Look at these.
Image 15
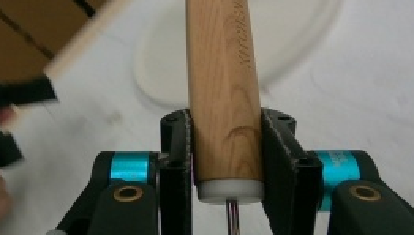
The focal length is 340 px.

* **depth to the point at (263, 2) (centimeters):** 30
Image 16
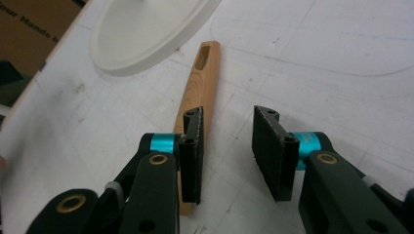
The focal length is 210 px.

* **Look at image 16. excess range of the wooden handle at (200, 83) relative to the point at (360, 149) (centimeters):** 5
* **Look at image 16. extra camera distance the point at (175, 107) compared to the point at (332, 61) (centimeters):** 5
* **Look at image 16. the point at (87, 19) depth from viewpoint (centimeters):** 36
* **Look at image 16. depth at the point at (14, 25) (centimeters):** 136
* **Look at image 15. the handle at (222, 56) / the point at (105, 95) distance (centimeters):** 29
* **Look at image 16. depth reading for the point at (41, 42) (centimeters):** 148
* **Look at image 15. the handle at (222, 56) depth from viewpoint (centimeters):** 10
